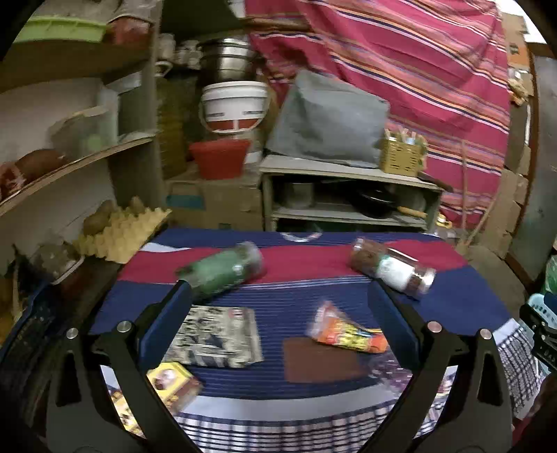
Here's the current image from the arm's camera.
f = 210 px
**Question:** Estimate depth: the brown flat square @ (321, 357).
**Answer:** 207 mm.

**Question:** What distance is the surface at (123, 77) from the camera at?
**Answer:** 461 mm.

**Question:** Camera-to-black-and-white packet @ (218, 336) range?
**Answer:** 224 mm.

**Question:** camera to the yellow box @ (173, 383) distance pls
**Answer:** 157 mm.

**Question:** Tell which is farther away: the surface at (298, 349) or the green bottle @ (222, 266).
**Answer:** The green bottle @ (222, 266).

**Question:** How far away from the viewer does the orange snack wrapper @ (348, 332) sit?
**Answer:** 214 mm.

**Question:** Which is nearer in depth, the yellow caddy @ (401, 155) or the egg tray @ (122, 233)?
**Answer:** The egg tray.

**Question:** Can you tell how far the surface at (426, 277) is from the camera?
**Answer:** 260 mm.

